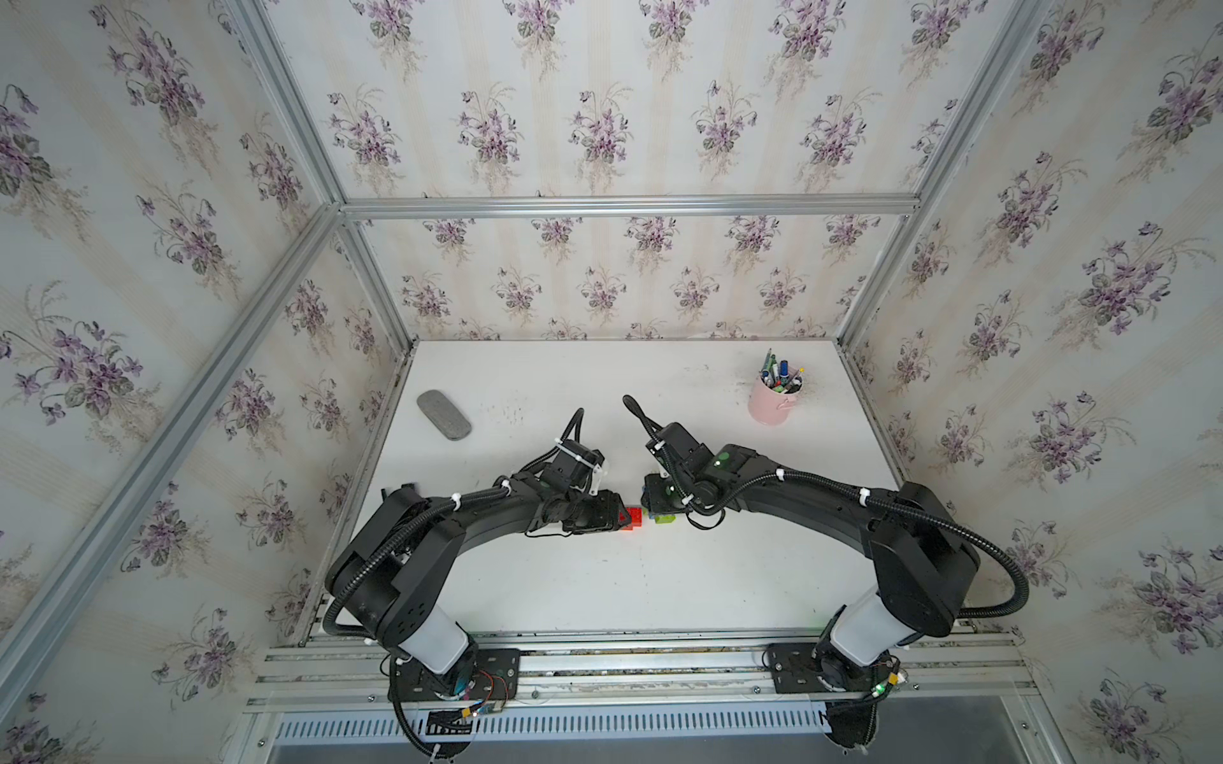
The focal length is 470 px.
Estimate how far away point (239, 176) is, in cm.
71.9
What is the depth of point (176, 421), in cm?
58.8
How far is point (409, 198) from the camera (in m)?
0.966
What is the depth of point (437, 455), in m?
1.004
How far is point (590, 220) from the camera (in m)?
1.020
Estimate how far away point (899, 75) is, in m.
0.815
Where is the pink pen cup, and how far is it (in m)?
(772, 393), 0.979 m
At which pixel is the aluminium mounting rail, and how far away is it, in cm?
(560, 668), 75.7 cm
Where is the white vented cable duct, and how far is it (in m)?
(678, 721), 0.707 m
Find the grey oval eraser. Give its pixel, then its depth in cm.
(441, 410), 104.0 cm
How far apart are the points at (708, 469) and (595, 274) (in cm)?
64.5
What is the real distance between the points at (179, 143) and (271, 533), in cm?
59.5
